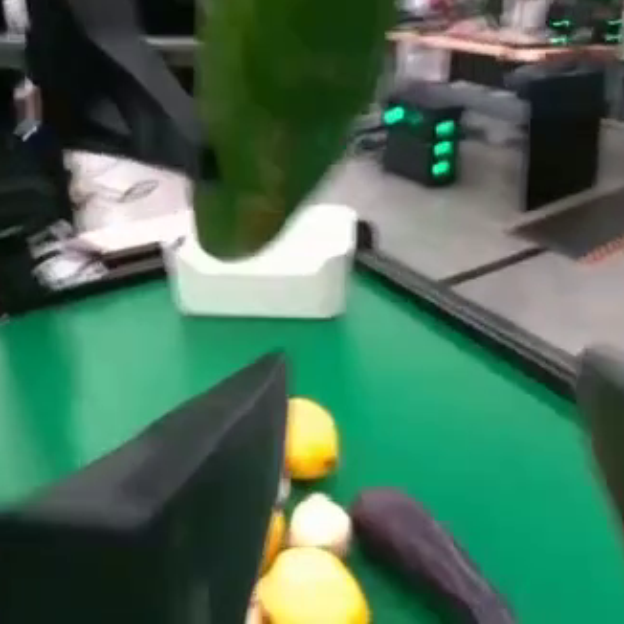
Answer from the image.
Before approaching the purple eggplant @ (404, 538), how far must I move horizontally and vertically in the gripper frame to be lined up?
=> The gripper should go 0.7 cm to the right and 24.1 cm down.
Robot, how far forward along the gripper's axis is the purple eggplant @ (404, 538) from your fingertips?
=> Something like 21.7 cm.
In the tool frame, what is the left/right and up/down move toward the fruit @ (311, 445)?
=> The alignment correction needed for the fruit @ (311, 445) in the gripper's frame is 6.2 cm to the left and 23.3 cm down.
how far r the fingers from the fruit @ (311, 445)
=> Distance is 39.0 cm.
